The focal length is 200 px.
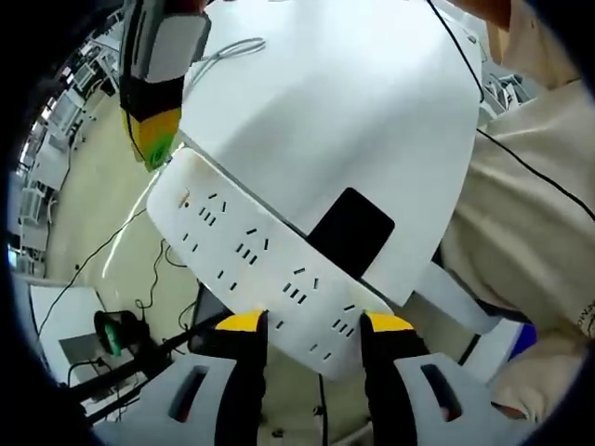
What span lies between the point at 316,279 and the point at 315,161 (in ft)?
0.306

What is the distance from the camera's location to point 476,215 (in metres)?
0.234

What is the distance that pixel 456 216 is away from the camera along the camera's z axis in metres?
0.269

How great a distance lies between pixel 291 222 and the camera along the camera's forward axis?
14.5 cm

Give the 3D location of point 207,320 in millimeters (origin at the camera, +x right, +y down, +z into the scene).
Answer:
(-483, 453, 738)

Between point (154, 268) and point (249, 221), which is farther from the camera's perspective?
point (154, 268)

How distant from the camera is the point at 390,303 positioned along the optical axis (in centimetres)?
14.1

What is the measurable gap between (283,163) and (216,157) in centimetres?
6.3

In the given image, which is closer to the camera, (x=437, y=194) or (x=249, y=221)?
(x=249, y=221)

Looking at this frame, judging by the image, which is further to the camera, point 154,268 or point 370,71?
point 154,268

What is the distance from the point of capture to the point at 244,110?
0.539 feet

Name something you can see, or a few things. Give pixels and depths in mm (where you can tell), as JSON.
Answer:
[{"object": "white table", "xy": [353, 102], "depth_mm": 172}, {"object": "grey cable", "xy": [233, 45]}, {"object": "black mounting bracket", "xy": [355, 231], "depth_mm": 145}, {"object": "white power strip", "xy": [250, 251], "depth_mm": 127}]

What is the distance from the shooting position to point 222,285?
0.407 feet

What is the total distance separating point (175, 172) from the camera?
0.135 m

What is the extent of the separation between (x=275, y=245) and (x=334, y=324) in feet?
0.222

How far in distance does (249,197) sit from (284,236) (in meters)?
0.038

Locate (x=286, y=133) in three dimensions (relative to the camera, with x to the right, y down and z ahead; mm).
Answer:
(-22, -80, 160)

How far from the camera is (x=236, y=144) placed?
0.156m
